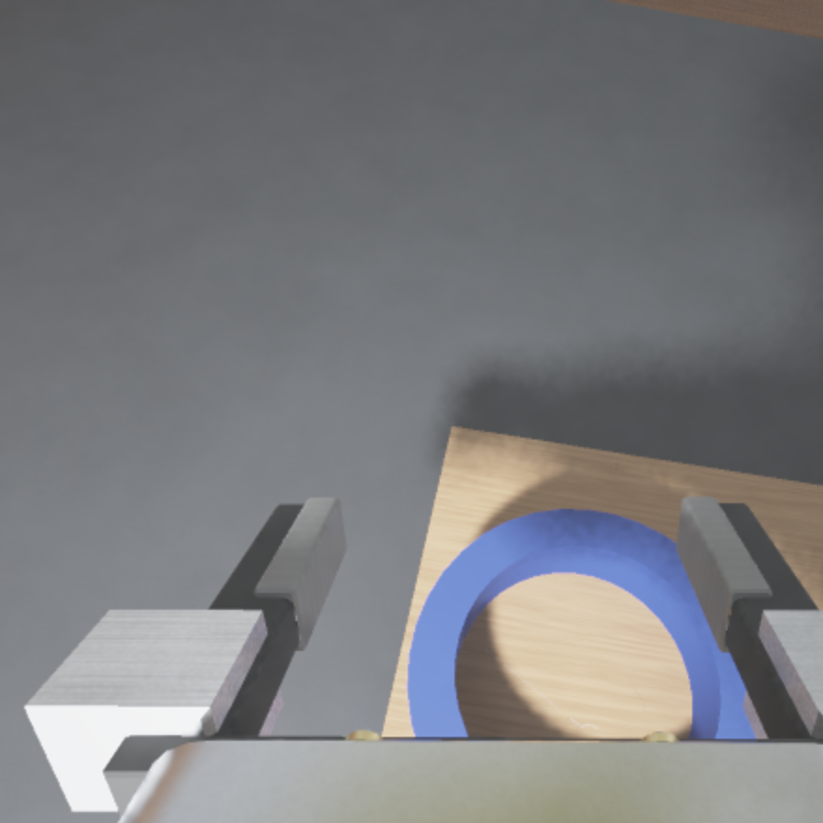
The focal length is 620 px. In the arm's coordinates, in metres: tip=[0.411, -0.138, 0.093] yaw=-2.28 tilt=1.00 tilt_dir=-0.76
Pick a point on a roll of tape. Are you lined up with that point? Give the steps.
Roll of tape: at (569, 552)
Where the gripper would land if lowered vertically: (489, 629)
Gap right in the picture ~ 0.025 m
Gap up in the picture ~ 0.020 m
Picture right, in the arm's axes = (cos(yaw), sin(yaw)) = (cos(-2.28), sin(-2.28)) = (-0.651, -0.759)
Picture up, in the arm's axes = (-sin(yaw), cos(yaw)) = (0.759, -0.651)
Move = gap right * picture right + gap up * picture up = 0.025 * (-0.651, -0.759) + 0.020 * (0.759, -0.651) = (-0.001, -0.032) m
New position = tip + move = (0.411, -0.138) + (-0.001, -0.032) = (0.410, -0.170) m
Distance to move = sqrt((-0.001)**2 + (-0.032)**2) = 0.032 m
Lined up (within 0.02 m)? 0.032 >= 0.02, so no
